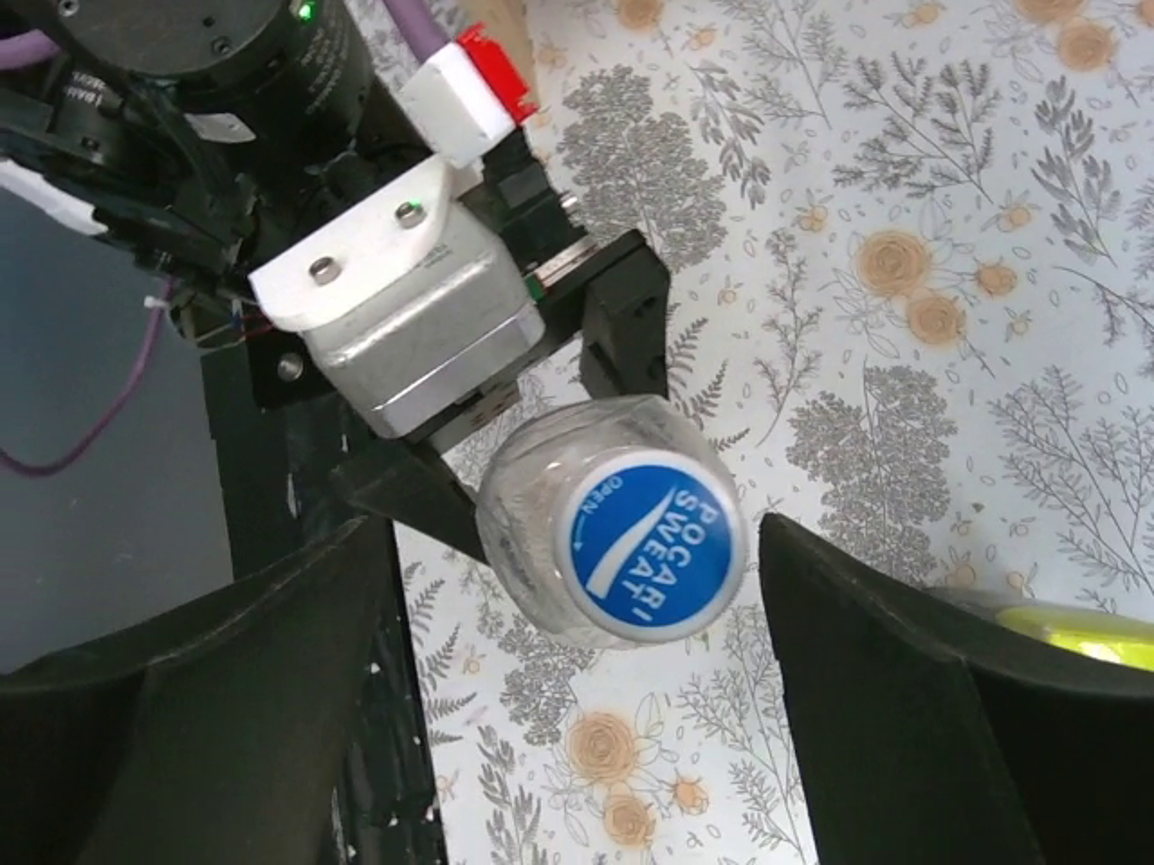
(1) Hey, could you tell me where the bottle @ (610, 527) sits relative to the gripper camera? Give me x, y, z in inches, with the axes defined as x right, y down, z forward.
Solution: (0.2, 0.5, 4.2)
